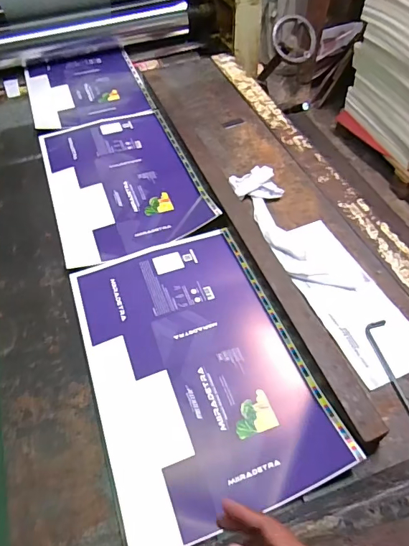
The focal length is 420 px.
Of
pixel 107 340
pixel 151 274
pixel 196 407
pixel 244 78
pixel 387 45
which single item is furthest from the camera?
pixel 387 45

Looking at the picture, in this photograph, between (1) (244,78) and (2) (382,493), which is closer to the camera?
(2) (382,493)

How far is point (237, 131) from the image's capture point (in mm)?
962

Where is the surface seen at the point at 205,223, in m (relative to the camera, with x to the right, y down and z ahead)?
(0.002, -0.089, 0.754)

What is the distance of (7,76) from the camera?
1.133 metres

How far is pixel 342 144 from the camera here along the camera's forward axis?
88.77 inches

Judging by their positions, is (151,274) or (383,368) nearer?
(383,368)

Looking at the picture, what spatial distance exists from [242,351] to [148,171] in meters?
0.455

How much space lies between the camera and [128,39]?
1.204 m

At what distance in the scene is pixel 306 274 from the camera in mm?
678

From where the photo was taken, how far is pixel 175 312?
2.133ft

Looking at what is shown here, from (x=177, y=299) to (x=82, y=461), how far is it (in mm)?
264

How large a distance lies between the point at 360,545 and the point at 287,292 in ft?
1.057

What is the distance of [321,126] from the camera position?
7.843 feet

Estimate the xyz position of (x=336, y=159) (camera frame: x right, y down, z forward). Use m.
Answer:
(0.722, -0.619, 2.277)

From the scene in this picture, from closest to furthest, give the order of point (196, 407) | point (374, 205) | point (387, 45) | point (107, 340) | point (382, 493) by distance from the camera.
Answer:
point (382, 493) < point (196, 407) < point (107, 340) < point (387, 45) < point (374, 205)

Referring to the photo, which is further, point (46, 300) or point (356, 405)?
point (46, 300)

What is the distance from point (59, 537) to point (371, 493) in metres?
0.361

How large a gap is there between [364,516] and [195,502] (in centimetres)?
19.0

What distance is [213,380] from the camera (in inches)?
22.72

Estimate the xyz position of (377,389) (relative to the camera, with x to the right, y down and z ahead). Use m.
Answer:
(0.237, 0.160, 0.569)

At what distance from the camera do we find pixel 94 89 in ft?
3.598

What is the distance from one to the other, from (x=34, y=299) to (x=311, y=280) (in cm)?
45.8
